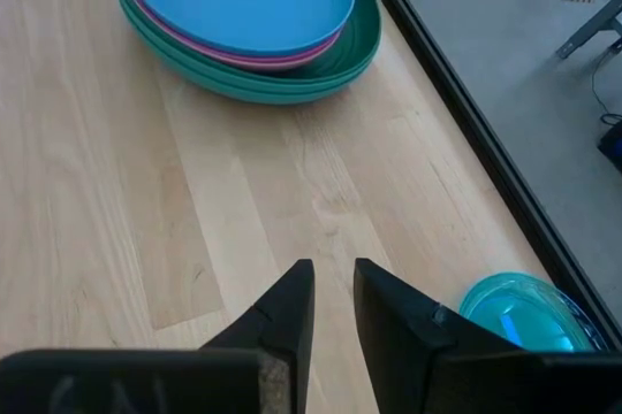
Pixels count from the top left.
[request] I need to know whether the pink plate at [282, 62] is less than 480 mm from the hand's fingertips. Return a boolean.
[reply] true
[request] distance from fingertips to the dark frame rail? Tell me briefly.
[reply] Something like 337 mm.
[request] Shift needed to aim at the blue plate at [251, 28], excluding any forward motion? Reply in plain English.
[reply] 49 mm to the left and 89 mm up to line up with the blue plate at [251, 28].
[request] After a 130 mm push forward along its pointing axis, is the end effector still shy of the blue plate at [251, 28]? Return a boolean.
[reply] true
